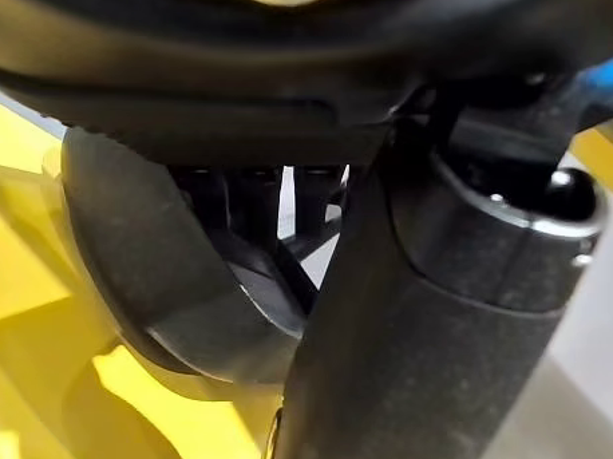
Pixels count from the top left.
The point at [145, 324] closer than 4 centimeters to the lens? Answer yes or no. No
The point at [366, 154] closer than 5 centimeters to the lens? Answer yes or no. No
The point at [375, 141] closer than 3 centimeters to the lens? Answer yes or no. No
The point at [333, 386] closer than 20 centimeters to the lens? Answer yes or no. Yes
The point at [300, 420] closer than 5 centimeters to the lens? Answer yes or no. No
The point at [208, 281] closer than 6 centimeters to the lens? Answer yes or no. No
